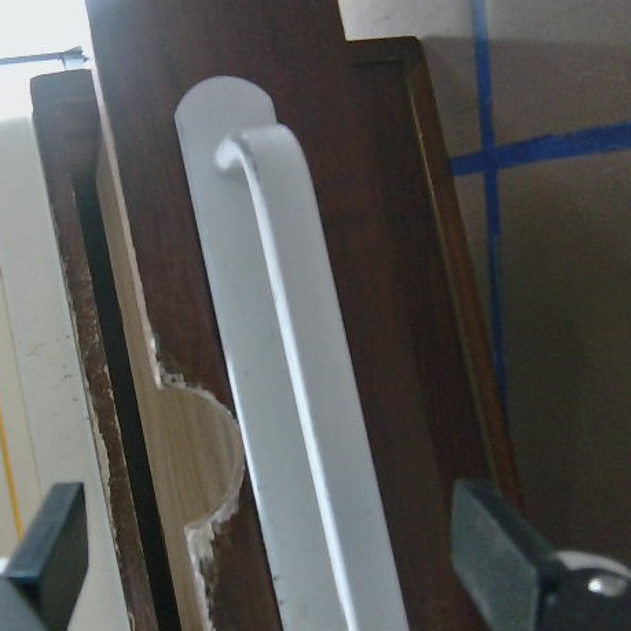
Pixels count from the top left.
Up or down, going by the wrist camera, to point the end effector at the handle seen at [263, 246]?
up
